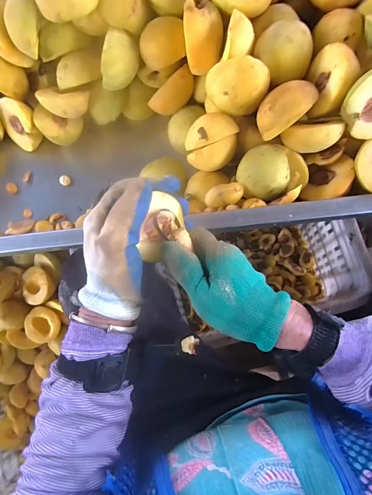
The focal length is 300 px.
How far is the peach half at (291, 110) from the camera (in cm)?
31.7
